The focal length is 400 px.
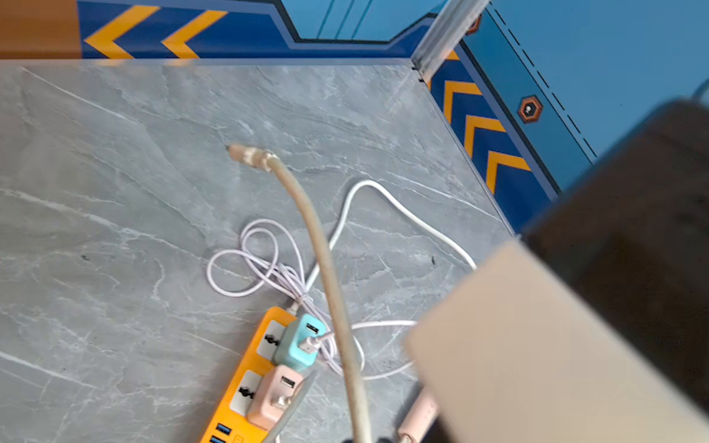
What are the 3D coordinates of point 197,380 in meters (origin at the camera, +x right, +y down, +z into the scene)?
(-0.143, 0.136, 0.365)

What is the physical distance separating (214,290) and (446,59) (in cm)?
62.2

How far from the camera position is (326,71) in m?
0.647

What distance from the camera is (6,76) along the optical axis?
16.37 inches

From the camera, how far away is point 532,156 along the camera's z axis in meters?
0.697

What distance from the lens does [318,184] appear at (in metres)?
0.534

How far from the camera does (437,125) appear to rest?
721 millimetres

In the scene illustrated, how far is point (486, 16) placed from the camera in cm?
71.5

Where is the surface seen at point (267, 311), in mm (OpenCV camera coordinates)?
(-85, 84, 392)

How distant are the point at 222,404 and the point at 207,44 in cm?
44.0

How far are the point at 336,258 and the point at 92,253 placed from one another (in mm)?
249

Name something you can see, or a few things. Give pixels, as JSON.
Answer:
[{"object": "pale charging cable", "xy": [335, 286]}]

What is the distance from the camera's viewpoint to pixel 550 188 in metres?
0.685

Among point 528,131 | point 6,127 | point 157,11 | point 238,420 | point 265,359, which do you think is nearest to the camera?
point 238,420

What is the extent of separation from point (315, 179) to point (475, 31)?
17.23 inches

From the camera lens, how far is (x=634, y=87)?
565mm

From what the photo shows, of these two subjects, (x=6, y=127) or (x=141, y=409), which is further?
(x=6, y=127)

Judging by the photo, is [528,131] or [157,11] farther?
[528,131]
